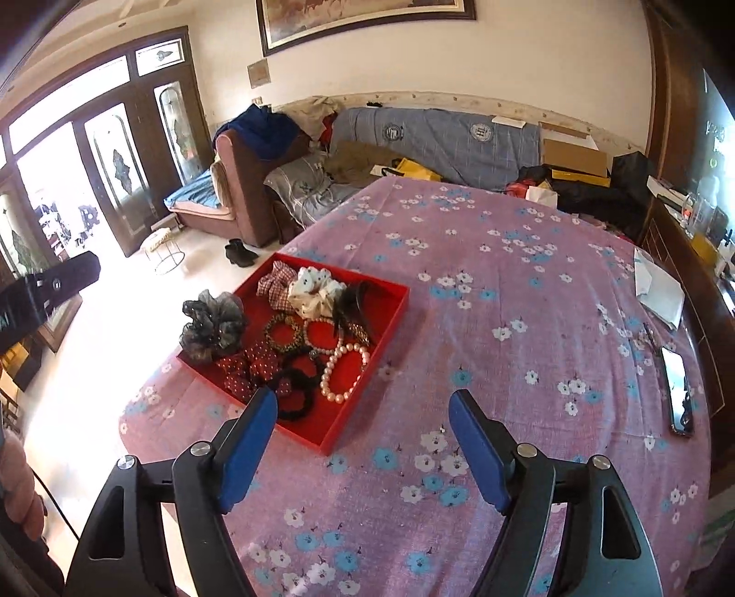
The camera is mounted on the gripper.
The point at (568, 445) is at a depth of 9 inches.
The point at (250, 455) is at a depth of 3 inches.
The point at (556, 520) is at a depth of 7 inches.
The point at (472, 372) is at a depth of 12 inches.
